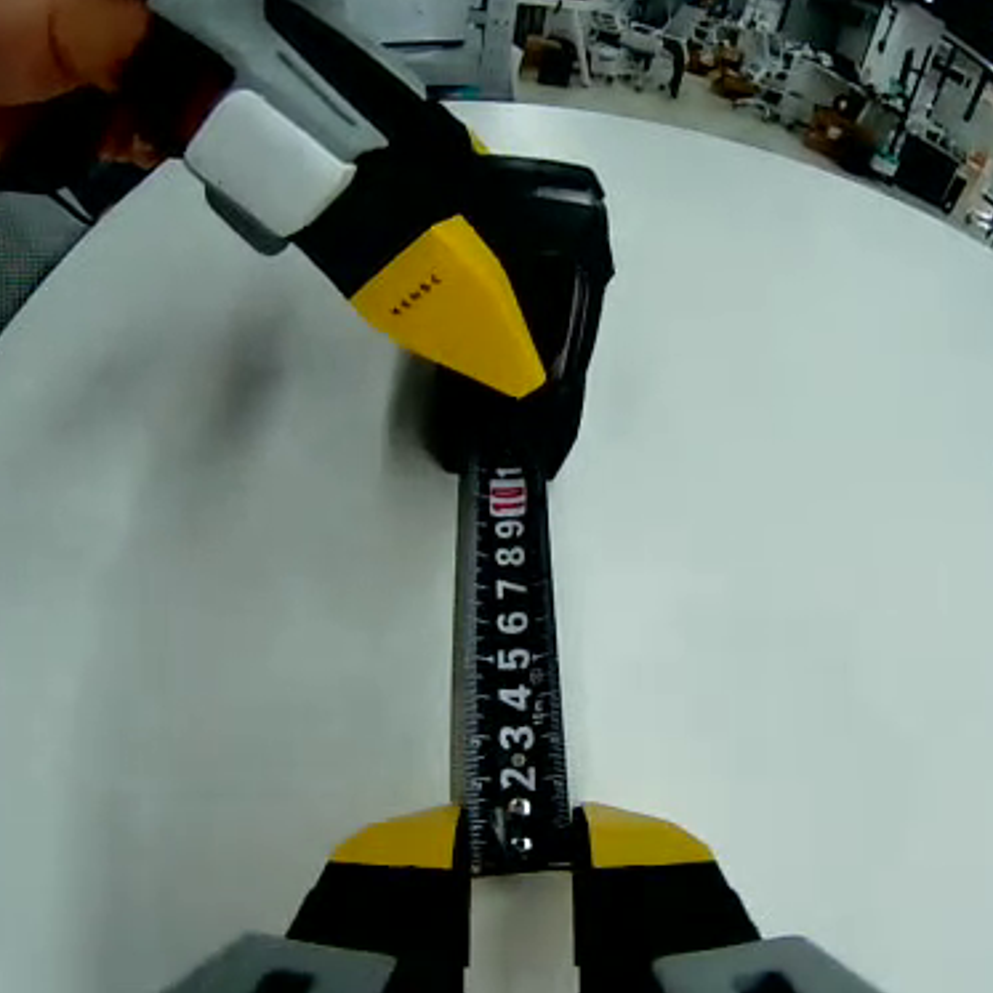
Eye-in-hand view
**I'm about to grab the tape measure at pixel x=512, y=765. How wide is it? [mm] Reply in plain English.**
To fit around the tape measure at pixel x=512, y=765, the fingers should spread 23mm.

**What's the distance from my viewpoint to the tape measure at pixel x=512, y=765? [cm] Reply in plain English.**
Along the camera's viewing axis, the tape measure at pixel x=512, y=765 is 11.5cm out.

